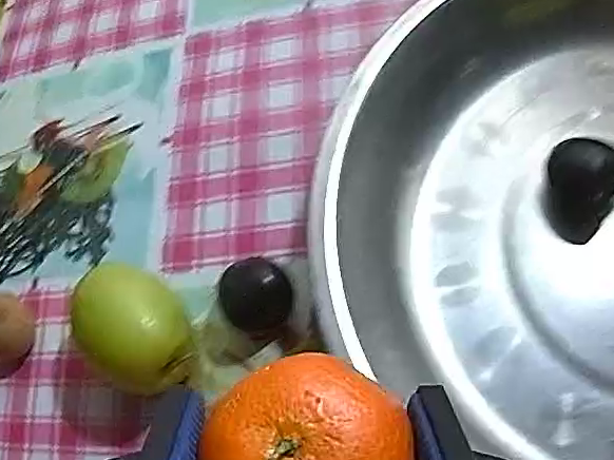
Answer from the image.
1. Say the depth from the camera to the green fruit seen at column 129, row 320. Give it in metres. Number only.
0.202
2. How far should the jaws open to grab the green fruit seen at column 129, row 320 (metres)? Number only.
0.050
